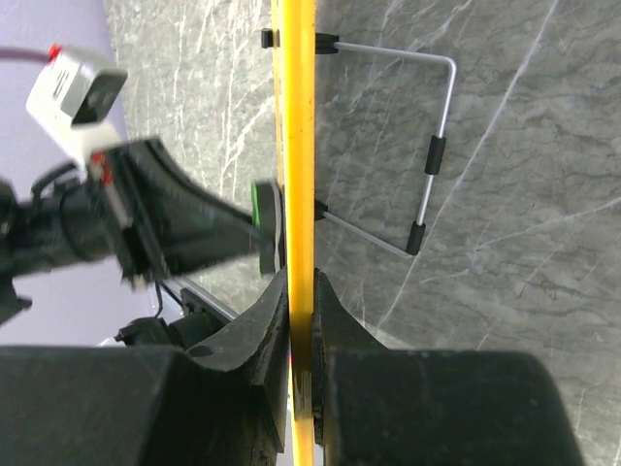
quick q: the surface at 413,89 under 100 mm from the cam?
nope

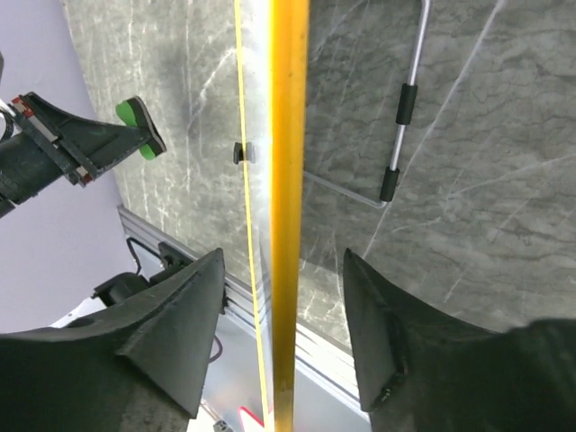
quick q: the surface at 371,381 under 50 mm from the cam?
nope

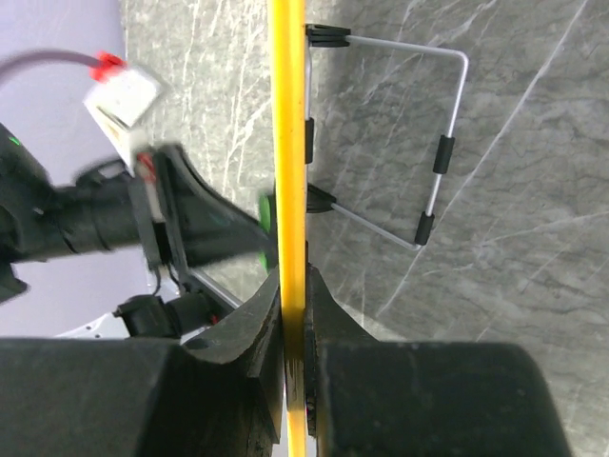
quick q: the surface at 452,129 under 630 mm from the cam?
yep

